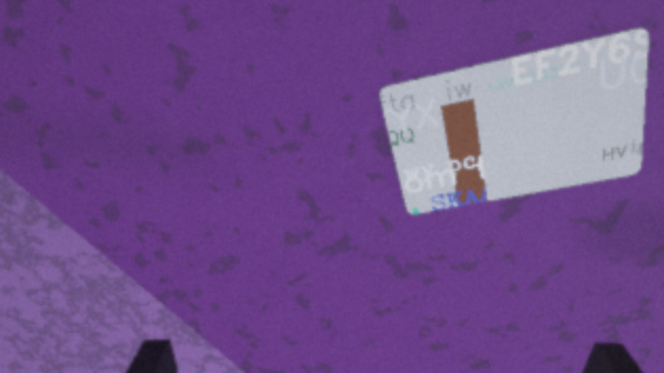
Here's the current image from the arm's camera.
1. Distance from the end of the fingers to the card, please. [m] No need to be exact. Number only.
0.10
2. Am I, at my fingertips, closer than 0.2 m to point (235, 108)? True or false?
True
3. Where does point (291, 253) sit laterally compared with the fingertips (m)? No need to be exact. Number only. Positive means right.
-0.03
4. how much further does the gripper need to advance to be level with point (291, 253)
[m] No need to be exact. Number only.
0.09
